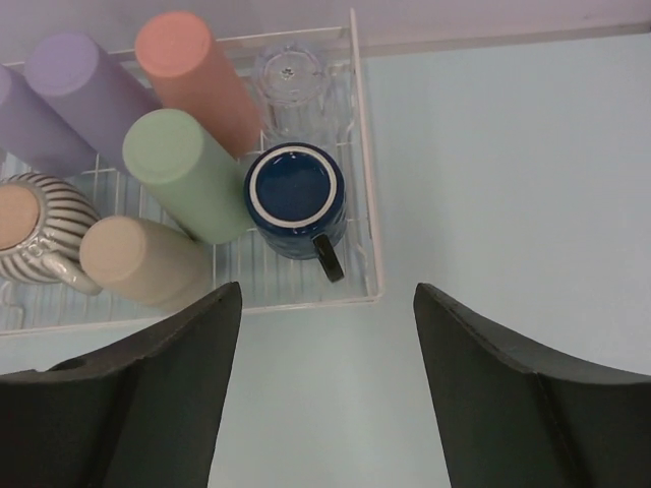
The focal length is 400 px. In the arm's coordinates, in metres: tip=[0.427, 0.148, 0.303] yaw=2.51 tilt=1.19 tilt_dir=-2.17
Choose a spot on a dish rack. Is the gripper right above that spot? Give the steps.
Dish rack: at (277, 282)
Where the gripper would land: (350, 340)
Gap right in the image ≈ -0.077 m
Gap up in the image ≈ 0.061 m
Image right, in the arm's axes = (cos(yaw), sin(yaw)) = (cos(2.51), sin(2.51)) = (-0.807, 0.590)
Image up, in the arm's axes = (-sin(yaw), cos(yaw)) = (-0.590, -0.807)
Move = gap right × image right + gap up × image up = -0.077 × (-0.807, 0.590) + 0.061 × (-0.590, -0.807) = (0.026, -0.095) m
New position = tip + move = (0.427, 0.148) + (0.026, -0.095) = (0.453, 0.053) m
Length of the move = √(0.026² + (-0.095)²) = 0.098 m
Lined up (within 0.02 m)? 0.098 ≥ 0.02, so no
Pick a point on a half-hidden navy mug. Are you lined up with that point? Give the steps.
Half-hidden navy mug: at (295, 187)
Where the gripper would land: (350, 340)
Gap right in the image ≈ -0.038 m
Gap up in the image ≈ 0.111 m
Image right, in the arm's axes = (cos(yaw), sin(yaw)) = (cos(2.51), sin(2.51)) = (-0.807, 0.590)
Image up, in the arm's axes = (-sin(yaw), cos(yaw)) = (-0.590, -0.807)
Move = gap right × image right + gap up × image up = -0.038 × (-0.807, 0.590) + 0.111 × (-0.590, -0.807) = (-0.035, -0.112) m
New position = tip + move = (0.427, 0.148) + (-0.035, -0.112) = (0.392, 0.036) m
Length of the move = √((-0.035)² + (-0.112)²) = 0.117 m
Lined up (within 0.02 m)? 0.117 ≥ 0.02, so no
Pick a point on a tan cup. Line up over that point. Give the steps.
Tan cup: at (140, 259)
Where the gripper would land: (350, 340)
Gap right in the image ≈ -0.147 m
Gap up in the image ≈ 0.049 m
Image right, in the arm's axes = (cos(yaw), sin(yaw)) = (cos(2.51), sin(2.51)) = (-0.807, 0.590)
Image up, in the arm's axes = (-sin(yaw), cos(yaw)) = (-0.590, -0.807)
Move = gap right × image right + gap up × image up = -0.147 × (-0.807, 0.590) + 0.049 × (-0.590, -0.807) = (0.090, -0.126) m
New position = tip + move = (0.427, 0.148) + (0.090, -0.126) = (0.517, 0.022) m
Length of the move = √(0.090² + (-0.126)²) = 0.155 m
Lined up already (within 0.02 m)? 0.155 ≥ 0.02, so no
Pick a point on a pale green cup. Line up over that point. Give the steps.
Pale green cup: at (195, 180)
Where the gripper would land: (350, 340)
Gap right in the image ≈ -0.107 m
Gap up in the image ≈ 0.105 m
Image right, in the arm's axes = (cos(yaw), sin(yaw)) = (cos(2.51), sin(2.51)) = (-0.807, 0.590)
Image up, in the arm's axes = (-sin(yaw), cos(yaw)) = (-0.590, -0.807)
Move = gap right × image right + gap up × image up = -0.107 × (-0.807, 0.590) + 0.105 × (-0.590, -0.807) = (0.024, -0.148) m
New position = tip + move = (0.427, 0.148) + (0.024, -0.148) = (0.451, 0.000) m
Length of the move = √(0.024² + (-0.148)²) = 0.150 m
Lined up already (within 0.02 m)? 0.150 ≥ 0.02, so no
